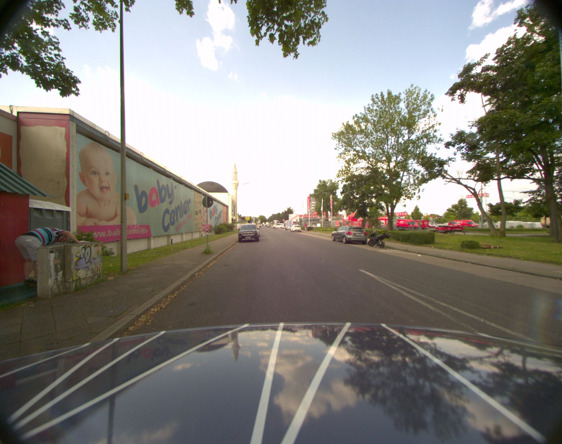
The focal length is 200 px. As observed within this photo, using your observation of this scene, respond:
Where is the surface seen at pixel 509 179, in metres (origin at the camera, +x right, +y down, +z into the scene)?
(16.42, -3.23, 14.25)

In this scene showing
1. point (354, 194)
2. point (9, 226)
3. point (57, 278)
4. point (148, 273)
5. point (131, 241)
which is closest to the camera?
point (57, 278)

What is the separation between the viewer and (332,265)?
7850 mm

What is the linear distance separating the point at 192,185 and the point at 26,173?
57.7 feet

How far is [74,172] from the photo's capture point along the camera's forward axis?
987 cm

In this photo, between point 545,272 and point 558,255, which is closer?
point 545,272

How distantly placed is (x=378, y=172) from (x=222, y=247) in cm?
2492

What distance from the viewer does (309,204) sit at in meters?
67.7

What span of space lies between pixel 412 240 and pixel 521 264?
6062 millimetres

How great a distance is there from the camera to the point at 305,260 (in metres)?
9.03

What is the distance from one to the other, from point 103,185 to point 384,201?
28225 millimetres

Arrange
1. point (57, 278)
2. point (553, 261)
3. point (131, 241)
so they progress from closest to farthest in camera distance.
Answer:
point (57, 278), point (553, 261), point (131, 241)

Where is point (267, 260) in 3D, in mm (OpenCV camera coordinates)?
(-690, 1663, 9068)

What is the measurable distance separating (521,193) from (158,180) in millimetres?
37437

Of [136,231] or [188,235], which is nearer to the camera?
[136,231]

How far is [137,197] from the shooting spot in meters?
15.4

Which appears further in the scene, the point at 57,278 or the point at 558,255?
the point at 558,255

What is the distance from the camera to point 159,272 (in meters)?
6.66

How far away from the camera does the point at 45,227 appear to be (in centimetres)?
520

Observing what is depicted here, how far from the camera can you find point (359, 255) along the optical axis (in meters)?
10.3

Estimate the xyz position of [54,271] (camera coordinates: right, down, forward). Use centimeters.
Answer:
(-461, 95, 399)

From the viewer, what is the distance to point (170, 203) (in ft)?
68.4

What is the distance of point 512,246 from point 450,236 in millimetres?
10548
